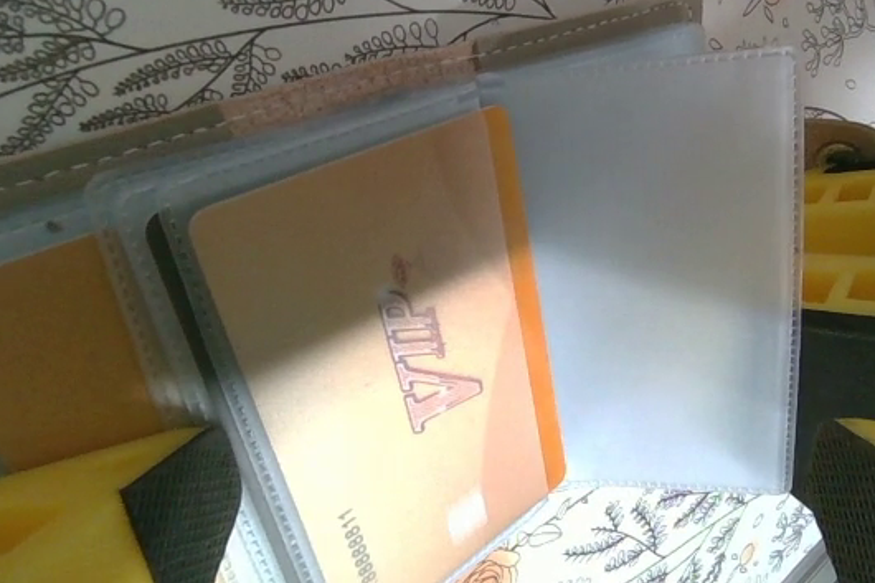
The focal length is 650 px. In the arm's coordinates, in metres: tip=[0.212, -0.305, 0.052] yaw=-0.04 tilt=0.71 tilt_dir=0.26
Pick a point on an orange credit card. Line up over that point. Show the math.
Orange credit card: at (372, 274)
Where the gripper would land: (439, 395)
Offset right in the picture ~ -0.010 m
Offset up in the picture ~ 0.025 m
Picture right, in the arm's axes = (cos(yaw), sin(yaw)) = (cos(-0.04), sin(-0.04)) = (0.999, -0.040)
Picture up, in the arm's axes = (-sin(yaw), cos(yaw)) = (0.040, 0.999)
Move = offset right * picture right + offset up * picture up = -0.010 * (0.999, -0.040) + 0.025 * (0.040, 0.999) = (-0.009, 0.025) m
Goal = tip + move = (0.212, -0.305) + (-0.009, 0.025) = (0.203, -0.280) m
Length of the move = sqrt((-0.009)**2 + 0.025**2) = 0.027 m
Already lined up (within 0.02 m)? 0.027 >= 0.02, so no
